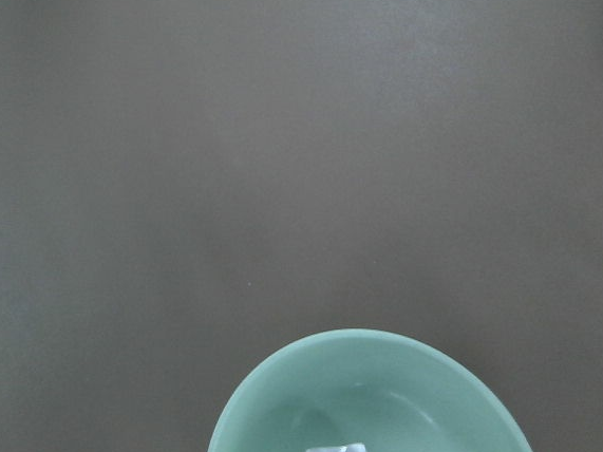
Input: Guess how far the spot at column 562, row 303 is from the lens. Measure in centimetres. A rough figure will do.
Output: Approximately 23 centimetres.
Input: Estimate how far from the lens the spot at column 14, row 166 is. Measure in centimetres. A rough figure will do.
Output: Somewhere near 34 centimetres.
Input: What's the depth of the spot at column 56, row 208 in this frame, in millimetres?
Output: About 322 millimetres.
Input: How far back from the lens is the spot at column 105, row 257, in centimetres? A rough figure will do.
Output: Roughly 30 centimetres from the viewpoint.
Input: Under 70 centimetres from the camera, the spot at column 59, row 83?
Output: Yep
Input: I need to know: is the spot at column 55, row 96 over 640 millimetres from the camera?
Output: Nope
